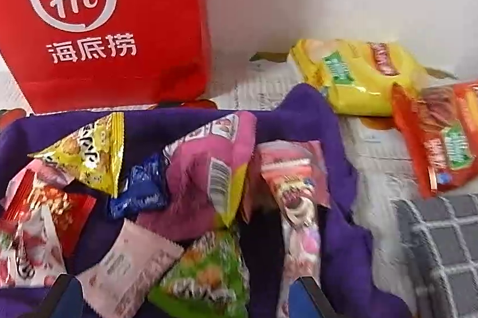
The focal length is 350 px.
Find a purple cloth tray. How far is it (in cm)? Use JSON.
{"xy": [304, 115], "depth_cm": 31.3}
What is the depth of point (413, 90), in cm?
30.3
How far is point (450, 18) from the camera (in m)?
0.35
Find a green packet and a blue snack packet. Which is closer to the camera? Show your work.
Green packet: at (206, 289), depth ≈ 22.5 cm
Blue snack packet: at (145, 188), depth ≈ 28.8 cm
Compare the depths: 22.5 < 28.8
Answer: green packet
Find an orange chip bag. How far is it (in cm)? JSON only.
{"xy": [460, 131], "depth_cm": 26.9}
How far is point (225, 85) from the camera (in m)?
0.41
